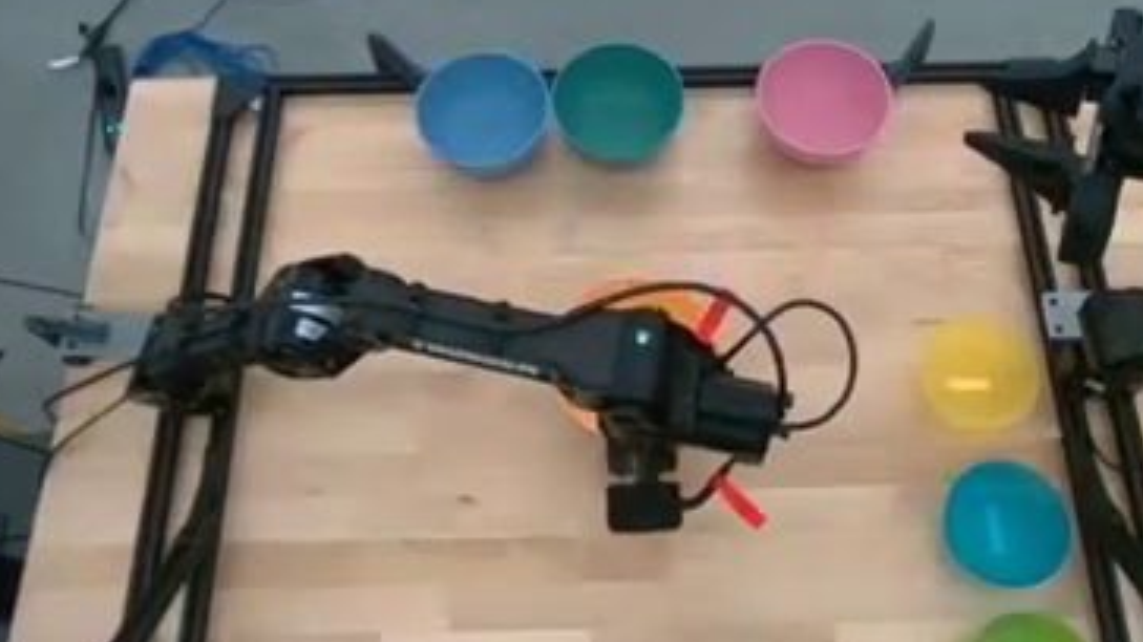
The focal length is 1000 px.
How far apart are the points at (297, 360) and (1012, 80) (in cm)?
53.4
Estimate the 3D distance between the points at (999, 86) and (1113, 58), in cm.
7.4
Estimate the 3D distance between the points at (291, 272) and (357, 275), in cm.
7.7
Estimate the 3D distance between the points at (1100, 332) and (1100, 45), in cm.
34.9
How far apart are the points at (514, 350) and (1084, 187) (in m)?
0.378
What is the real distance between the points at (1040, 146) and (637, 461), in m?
0.399
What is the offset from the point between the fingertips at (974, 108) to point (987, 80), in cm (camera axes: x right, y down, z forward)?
1.1, -2.1, 0.6
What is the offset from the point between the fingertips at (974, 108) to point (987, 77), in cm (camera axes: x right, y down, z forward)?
1.0, -2.3, 0.5
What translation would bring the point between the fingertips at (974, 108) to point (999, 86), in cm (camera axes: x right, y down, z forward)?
2.0, -1.6, 0.7
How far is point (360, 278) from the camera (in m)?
0.687
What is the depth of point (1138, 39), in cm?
61.0
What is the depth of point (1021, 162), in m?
0.672
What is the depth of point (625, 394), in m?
0.657
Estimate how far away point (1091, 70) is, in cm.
67.7
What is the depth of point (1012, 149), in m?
0.665
